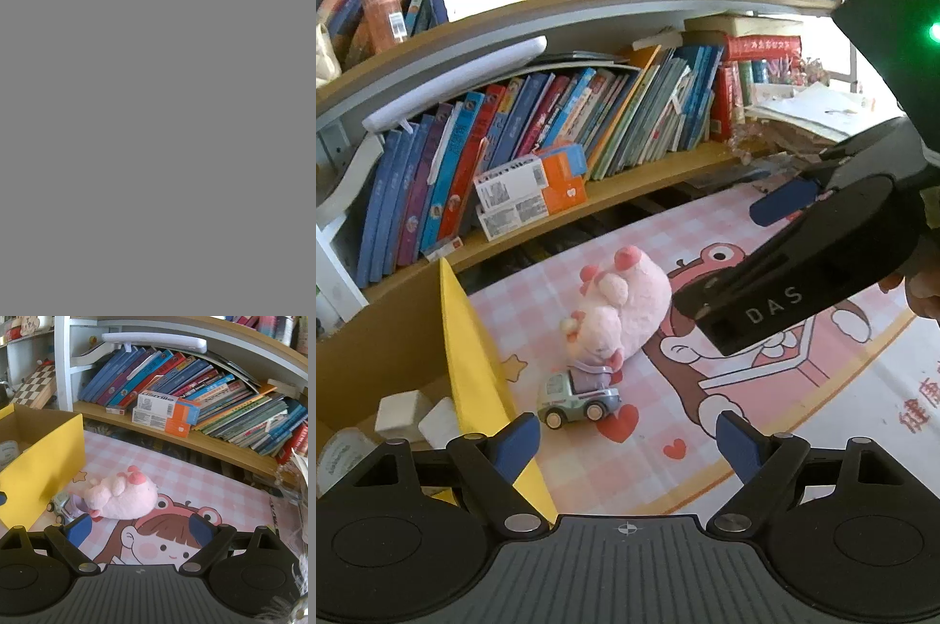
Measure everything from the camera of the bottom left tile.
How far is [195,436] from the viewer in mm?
437

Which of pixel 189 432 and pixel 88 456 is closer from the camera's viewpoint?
pixel 88 456

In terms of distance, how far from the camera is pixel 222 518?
30.8 cm

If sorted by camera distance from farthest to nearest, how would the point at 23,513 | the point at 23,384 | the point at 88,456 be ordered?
1. the point at 23,384
2. the point at 88,456
3. the point at 23,513

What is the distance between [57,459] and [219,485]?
328mm

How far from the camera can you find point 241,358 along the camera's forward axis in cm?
41.9

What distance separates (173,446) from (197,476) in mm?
207

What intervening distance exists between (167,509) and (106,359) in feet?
1.406

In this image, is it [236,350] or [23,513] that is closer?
[23,513]

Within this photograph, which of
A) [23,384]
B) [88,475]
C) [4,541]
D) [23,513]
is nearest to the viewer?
[4,541]

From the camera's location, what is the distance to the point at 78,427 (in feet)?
0.940

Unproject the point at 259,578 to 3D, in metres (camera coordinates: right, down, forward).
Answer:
(0.036, 0.035, 0.043)

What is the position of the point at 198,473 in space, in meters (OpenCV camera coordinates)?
(0.100, 0.008, 0.392)

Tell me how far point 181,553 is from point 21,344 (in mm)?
950

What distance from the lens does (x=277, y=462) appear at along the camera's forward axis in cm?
41.7

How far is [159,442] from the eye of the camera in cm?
56.5

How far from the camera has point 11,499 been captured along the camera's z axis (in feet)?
0.580

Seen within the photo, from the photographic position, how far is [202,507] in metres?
0.321

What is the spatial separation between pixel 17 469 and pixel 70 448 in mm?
116

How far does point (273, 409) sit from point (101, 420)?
454 millimetres

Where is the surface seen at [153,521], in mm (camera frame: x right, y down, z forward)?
(0, 85, 284)

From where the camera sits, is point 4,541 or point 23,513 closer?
point 4,541

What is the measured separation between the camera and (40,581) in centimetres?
3.7
